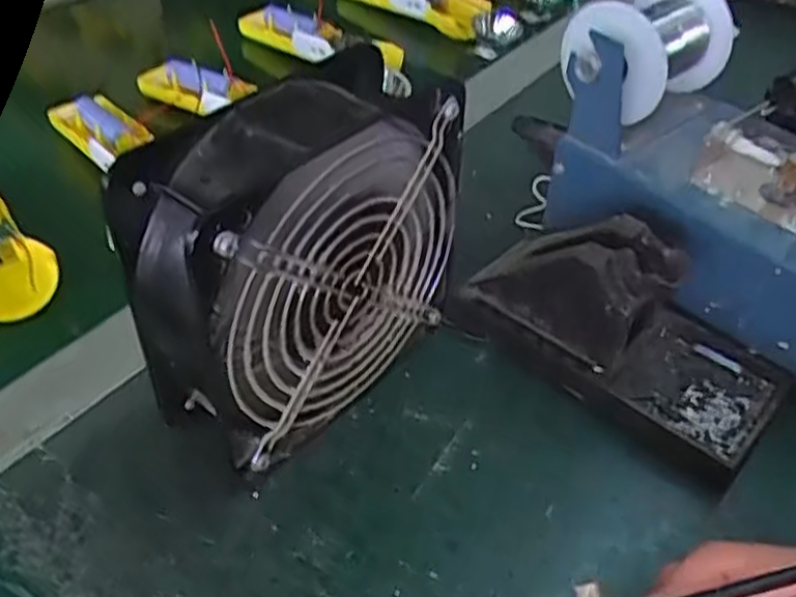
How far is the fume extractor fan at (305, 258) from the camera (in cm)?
36.5
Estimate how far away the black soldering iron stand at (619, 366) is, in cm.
40.0
